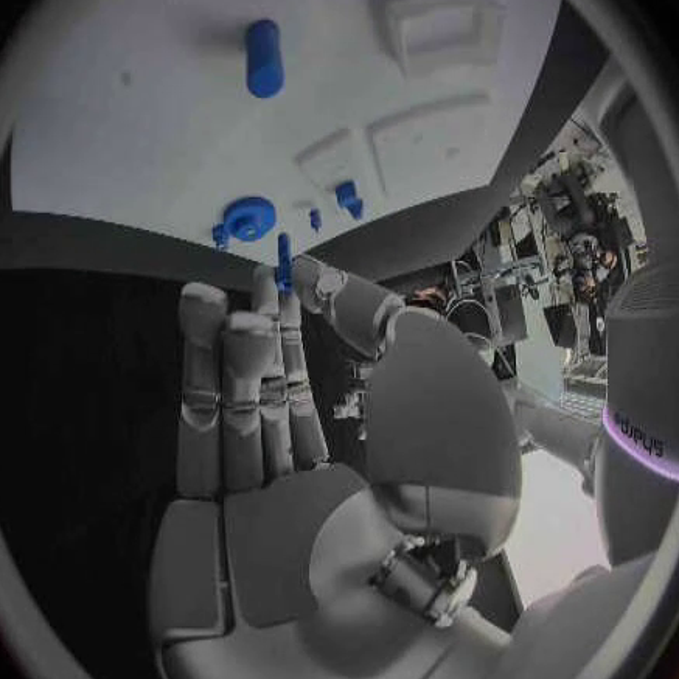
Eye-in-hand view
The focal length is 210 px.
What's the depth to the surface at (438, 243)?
0.475 m
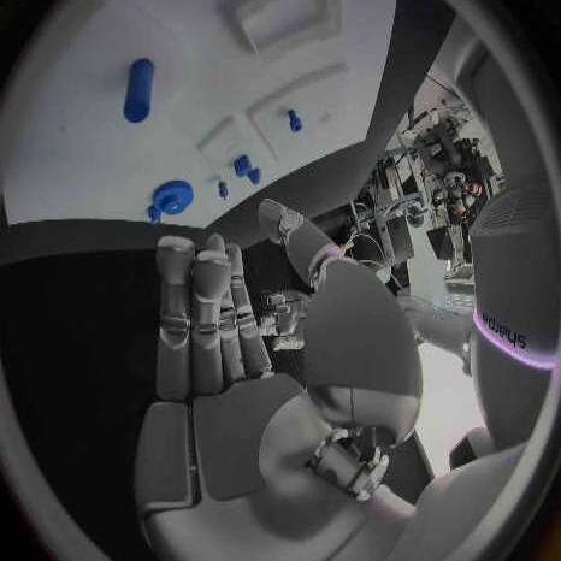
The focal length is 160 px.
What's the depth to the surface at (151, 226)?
0.246 m
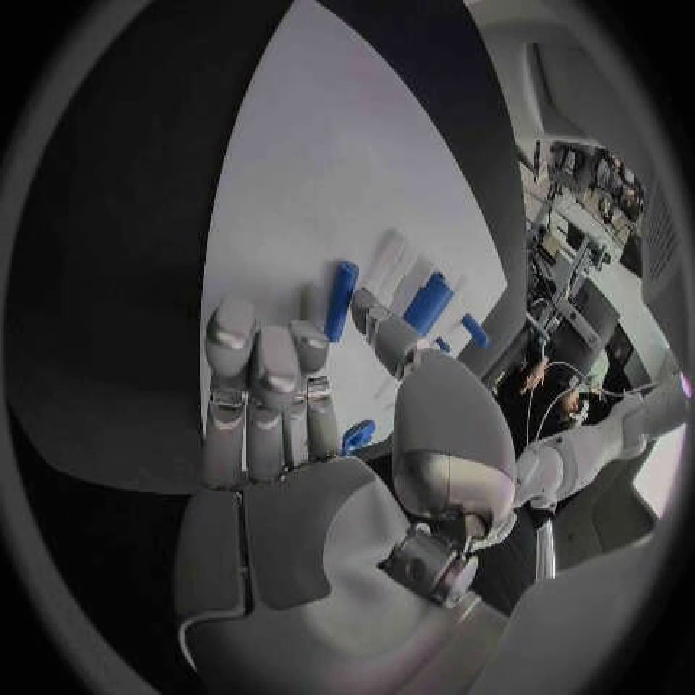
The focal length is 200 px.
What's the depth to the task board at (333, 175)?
0.093 m
